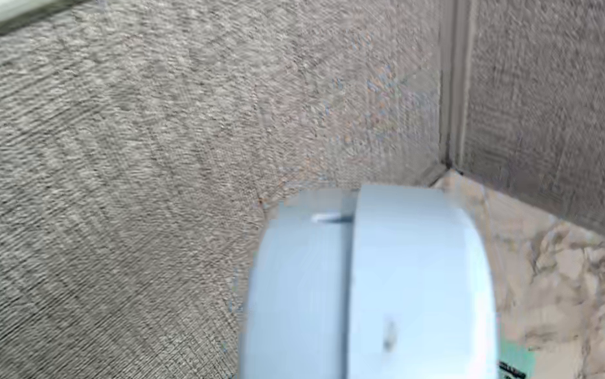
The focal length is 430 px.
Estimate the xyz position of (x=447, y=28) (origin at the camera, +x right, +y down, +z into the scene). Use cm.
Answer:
(23.1, -23.2, 68.0)

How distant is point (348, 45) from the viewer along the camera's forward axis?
0.552 meters

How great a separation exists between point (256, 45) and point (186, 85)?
8.4 cm

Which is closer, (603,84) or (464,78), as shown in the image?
(603,84)

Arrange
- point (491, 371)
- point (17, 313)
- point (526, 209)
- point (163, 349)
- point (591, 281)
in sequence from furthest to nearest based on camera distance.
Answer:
point (526, 209) → point (591, 281) → point (163, 349) → point (17, 313) → point (491, 371)

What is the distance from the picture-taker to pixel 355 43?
1.837 feet

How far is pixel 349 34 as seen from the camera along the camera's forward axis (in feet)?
1.799

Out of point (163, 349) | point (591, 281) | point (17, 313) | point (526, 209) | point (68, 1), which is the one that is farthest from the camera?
point (526, 209)

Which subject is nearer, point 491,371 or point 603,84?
point 491,371

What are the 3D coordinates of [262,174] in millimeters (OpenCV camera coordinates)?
(-44, -14, 531)

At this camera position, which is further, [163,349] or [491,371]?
[163,349]

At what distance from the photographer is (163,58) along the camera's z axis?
1.319 feet

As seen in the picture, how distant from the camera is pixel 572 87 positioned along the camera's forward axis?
2.006ft

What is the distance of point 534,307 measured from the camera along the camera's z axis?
0.552 metres

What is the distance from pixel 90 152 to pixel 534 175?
2.192ft

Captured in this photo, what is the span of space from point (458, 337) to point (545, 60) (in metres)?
0.685

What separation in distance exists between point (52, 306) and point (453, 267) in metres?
0.427

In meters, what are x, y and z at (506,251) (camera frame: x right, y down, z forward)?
(0.313, 0.089, 0.623)

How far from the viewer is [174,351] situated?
20.57 inches

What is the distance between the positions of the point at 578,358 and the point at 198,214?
48.7 centimetres

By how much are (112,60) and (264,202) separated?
0.762ft

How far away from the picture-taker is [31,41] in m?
0.333

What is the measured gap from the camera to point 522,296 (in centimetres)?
56.7
